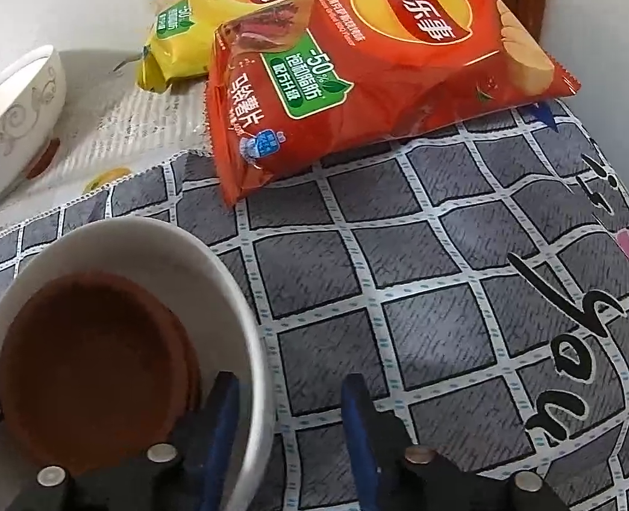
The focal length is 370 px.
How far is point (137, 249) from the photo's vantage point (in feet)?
0.394

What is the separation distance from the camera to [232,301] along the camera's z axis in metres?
0.097

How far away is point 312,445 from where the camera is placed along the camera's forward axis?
12.3 centimetres

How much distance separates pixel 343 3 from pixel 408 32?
0.123 ft

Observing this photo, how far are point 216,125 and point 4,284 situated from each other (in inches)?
7.03

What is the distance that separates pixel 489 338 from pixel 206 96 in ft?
0.583

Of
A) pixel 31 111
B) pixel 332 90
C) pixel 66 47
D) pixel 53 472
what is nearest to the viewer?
pixel 53 472

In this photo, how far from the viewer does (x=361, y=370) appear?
0.132 m

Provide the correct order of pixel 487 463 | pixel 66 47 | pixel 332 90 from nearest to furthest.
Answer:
pixel 487 463 < pixel 332 90 < pixel 66 47

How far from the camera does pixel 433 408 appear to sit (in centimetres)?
11.9

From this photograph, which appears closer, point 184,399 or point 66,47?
point 184,399

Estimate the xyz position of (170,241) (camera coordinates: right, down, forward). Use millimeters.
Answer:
(-46, -5, 112)

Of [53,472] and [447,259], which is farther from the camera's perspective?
[447,259]

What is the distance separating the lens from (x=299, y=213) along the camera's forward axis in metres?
0.171

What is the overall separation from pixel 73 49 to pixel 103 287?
1.149 feet

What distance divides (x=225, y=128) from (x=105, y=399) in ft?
0.413

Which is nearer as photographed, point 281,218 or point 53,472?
point 53,472

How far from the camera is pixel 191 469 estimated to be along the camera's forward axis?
68 mm

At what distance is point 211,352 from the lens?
0.124 meters

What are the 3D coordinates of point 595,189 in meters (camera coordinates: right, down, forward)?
(0.158, -0.041, 0.163)

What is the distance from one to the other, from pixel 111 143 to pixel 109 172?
0.052 m

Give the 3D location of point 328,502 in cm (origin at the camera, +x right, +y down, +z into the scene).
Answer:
(0.6, 8.0, 10.1)

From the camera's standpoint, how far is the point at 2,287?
0.604 feet
